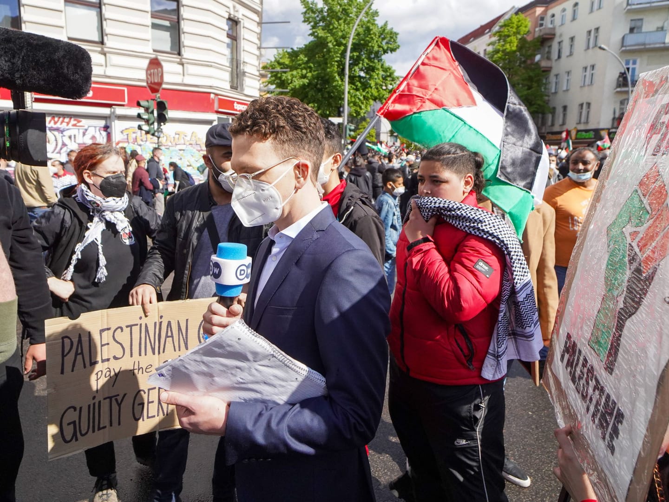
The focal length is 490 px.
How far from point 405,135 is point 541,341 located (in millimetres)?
1341

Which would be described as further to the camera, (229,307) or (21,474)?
(21,474)

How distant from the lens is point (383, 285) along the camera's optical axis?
1507 mm

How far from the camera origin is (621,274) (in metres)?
1.10

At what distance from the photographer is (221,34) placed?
728 inches

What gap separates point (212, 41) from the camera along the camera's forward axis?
18.1 metres

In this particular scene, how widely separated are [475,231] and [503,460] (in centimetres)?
101

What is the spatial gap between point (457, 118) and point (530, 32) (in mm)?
57897

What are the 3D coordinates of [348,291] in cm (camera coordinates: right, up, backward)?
(4, -12, -139)

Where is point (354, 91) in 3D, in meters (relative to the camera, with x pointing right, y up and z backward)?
(1.04, 8.58, -26.52)

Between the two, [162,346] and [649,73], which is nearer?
[649,73]

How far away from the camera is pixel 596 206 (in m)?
1.39

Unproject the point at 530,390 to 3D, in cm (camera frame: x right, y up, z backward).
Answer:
(169, -121, -440)

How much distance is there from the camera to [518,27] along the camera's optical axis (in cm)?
4557

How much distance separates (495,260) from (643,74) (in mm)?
961

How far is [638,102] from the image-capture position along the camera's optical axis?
127 cm

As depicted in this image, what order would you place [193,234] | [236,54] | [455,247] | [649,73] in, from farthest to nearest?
[236,54], [193,234], [455,247], [649,73]

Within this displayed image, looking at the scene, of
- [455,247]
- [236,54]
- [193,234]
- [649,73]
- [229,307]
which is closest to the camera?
[649,73]

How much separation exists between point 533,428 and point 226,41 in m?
19.3

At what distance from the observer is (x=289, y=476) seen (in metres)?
1.52

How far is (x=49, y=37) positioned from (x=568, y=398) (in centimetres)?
159

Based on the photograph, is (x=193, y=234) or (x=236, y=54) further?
(x=236, y=54)

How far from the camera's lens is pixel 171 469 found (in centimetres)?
260
